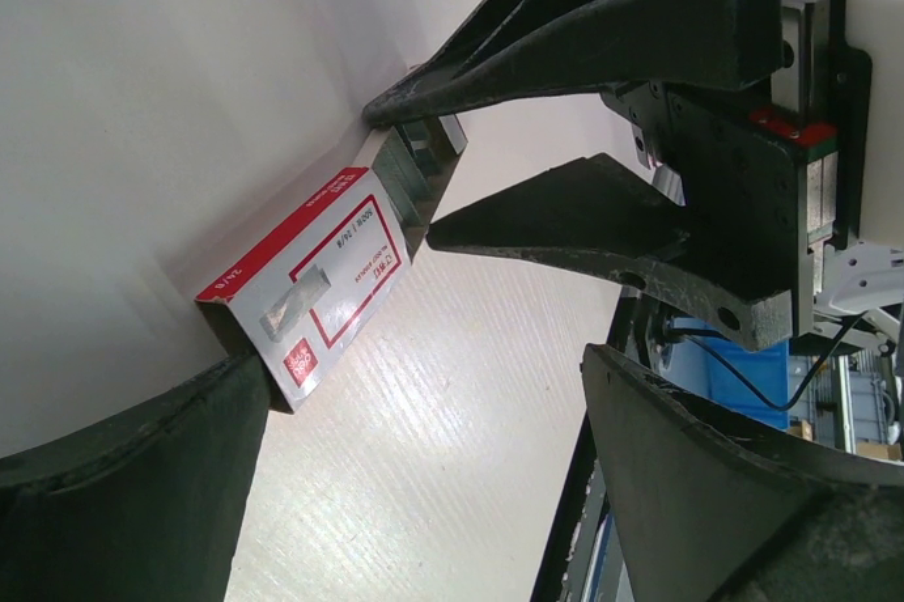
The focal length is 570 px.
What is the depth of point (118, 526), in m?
0.08
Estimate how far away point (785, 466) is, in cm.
7.0
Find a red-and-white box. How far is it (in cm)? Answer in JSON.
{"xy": [308, 284], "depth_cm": 15.3}
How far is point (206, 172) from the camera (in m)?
0.14
